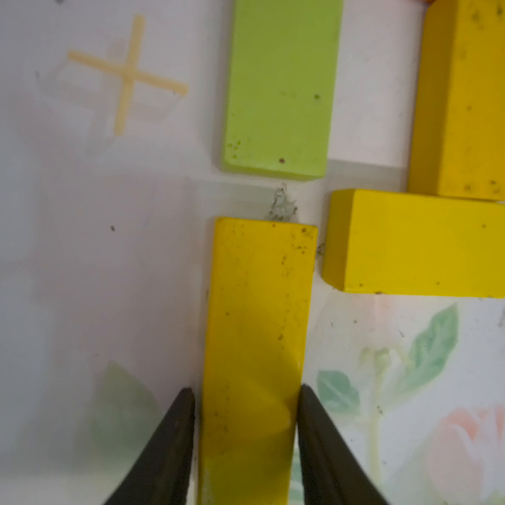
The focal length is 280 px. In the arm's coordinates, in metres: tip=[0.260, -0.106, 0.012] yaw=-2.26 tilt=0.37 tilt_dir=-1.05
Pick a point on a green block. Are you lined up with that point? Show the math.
Green block: at (280, 88)
Going straight down, the gripper lands at: (249, 405)
Error right in the image ≈ 0.007 m
Error up in the image ≈ 0.092 m
Image right, in the arm's axes = (cos(yaw), sin(yaw)) = (cos(-2.26), sin(-2.26)) = (-0.636, -0.772)
Image up, in the arm's axes = (-sin(yaw), cos(yaw)) = (0.772, -0.636)
Move = error right × image right + error up × image up = 0.007 × (-0.636, -0.772) + 0.092 × (0.772, -0.636) = (0.067, -0.064) m
Goal = tip + move = (0.260, -0.106) + (0.067, -0.064) = (0.327, -0.170) m
Length of the move = √(0.067² + (-0.064)²) = 0.093 m
Lined up (within 0.02 m)? 0.093 ≥ 0.02, so no
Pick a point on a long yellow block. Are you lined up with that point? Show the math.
Long yellow block: at (258, 332)
Going straight down, the gripper lands at: (249, 405)
Error right in the image ≈ 0.001 m
Error up in the image ≈ 0.027 m
Image right, in the arm's axes = (cos(yaw), sin(yaw)) = (cos(-2.26), sin(-2.26)) = (-0.636, -0.772)
Image up, in the arm's axes = (-sin(yaw), cos(yaw)) = (0.772, -0.636)
Move = error right × image right + error up × image up = 0.001 × (-0.636, -0.772) + 0.027 × (0.772, -0.636) = (0.020, -0.018) m
Goal = tip + move = (0.260, -0.106) + (0.020, -0.018) = (0.280, -0.124) m
Length of the move = √(0.020² + (-0.018)²) = 0.027 m
Lined up (within 0.02 m)? 0.027 ≥ 0.02, so no
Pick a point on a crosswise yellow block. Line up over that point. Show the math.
Crosswise yellow block: at (422, 245)
Going straight down, the gripper lands at: (249, 405)
Error right in the image ≈ 0.055 m
Error up in the image ≈ 0.050 m
Image right, in the arm's axes = (cos(yaw), sin(yaw)) = (cos(-2.26), sin(-2.26)) = (-0.636, -0.772)
Image up, in the arm's axes = (-sin(yaw), cos(yaw)) = (0.772, -0.636)
Move = error right × image right + error up × image up = 0.055 × (-0.636, -0.772) + 0.050 × (0.772, -0.636) = (0.004, -0.074) m
Goal = tip + move = (0.260, -0.106) + (0.004, -0.074) = (0.264, -0.180) m
Length of the move = √(0.004² + (-0.074)²) = 0.074 m
Already lined up (within 0.02 m)? 0.074 ≥ 0.02, so no
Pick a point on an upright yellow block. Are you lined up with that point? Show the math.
Upright yellow block: at (470, 96)
Going straight down, the gripper lands at: (249, 405)
Error right in the image ≈ 0.067 m
Error up in the image ≈ 0.093 m
Image right, in the arm's axes = (cos(yaw), sin(yaw)) = (cos(-2.26), sin(-2.26)) = (-0.636, -0.772)
Image up, in the arm's axes = (-sin(yaw), cos(yaw)) = (0.772, -0.636)
Move = error right × image right + error up × image up = 0.067 × (-0.636, -0.772) + 0.093 × (0.772, -0.636) = (0.029, -0.111) m
Goal = tip + move = (0.260, -0.106) + (0.029, -0.111) = (0.289, -0.217) m
Length of the move = √(0.029² + (-0.111)²) = 0.115 m
Lined up (within 0.02 m)? 0.115 ≥ 0.02, so no
